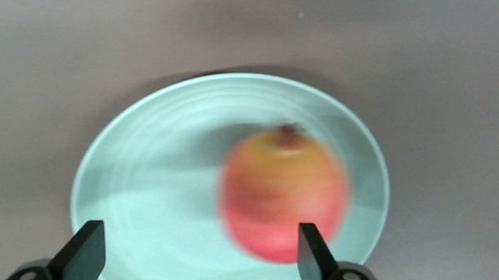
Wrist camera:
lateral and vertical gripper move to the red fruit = right 0.044 metres and up 0.016 metres
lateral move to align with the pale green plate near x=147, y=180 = left 0.047 metres
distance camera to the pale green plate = 0.244 metres
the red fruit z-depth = 0.190 metres
